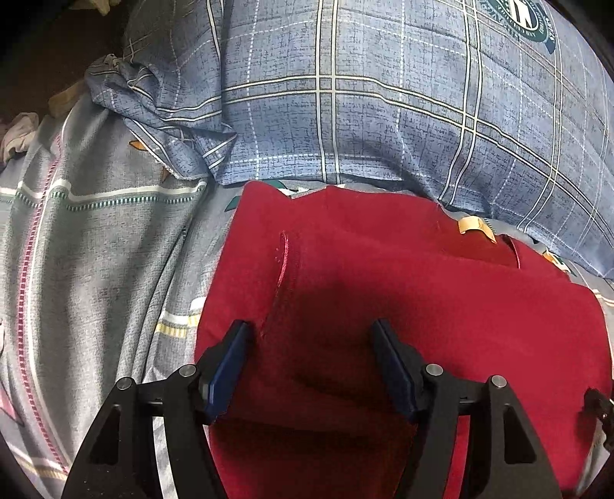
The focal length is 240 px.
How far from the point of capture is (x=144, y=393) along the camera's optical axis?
0.205 feet

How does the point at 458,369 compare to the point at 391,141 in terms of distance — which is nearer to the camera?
the point at 458,369

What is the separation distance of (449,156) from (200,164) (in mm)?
292

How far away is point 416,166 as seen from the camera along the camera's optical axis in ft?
0.780

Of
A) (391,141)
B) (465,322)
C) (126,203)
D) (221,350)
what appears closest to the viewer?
(221,350)

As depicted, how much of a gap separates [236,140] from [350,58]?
0.540ft

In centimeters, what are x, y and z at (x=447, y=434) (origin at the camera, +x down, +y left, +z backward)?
(4.8, -3.8, -4.4)

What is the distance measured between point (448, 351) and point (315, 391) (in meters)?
0.077

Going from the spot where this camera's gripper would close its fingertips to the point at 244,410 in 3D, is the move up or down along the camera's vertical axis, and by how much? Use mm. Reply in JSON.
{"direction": "down", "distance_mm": 36}

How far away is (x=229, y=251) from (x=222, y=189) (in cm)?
15.3

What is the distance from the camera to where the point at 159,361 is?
136 mm

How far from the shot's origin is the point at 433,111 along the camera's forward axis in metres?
0.197

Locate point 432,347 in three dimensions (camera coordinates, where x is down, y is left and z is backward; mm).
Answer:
(48, -69, -115)

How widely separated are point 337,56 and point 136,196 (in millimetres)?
245

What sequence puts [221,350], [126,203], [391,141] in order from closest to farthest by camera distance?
[221,350] < [126,203] < [391,141]

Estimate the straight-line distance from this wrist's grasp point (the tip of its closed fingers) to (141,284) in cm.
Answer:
14.5

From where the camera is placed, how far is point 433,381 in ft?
0.219

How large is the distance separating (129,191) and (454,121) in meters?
0.343

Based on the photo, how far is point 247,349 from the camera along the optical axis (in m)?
0.107

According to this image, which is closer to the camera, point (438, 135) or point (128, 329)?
point (128, 329)

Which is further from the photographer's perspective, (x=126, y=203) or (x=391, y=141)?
(x=391, y=141)

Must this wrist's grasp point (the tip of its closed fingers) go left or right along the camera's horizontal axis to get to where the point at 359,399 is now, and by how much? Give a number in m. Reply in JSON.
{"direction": "right", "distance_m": 0.024}

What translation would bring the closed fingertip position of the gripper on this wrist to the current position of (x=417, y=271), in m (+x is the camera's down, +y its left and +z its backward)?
(-0.027, -0.073, -0.020)

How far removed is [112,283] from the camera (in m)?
0.147

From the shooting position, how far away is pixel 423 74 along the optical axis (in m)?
0.178

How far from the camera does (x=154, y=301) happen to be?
0.161 m

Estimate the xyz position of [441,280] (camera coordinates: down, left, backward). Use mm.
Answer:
(14, -90, -146)
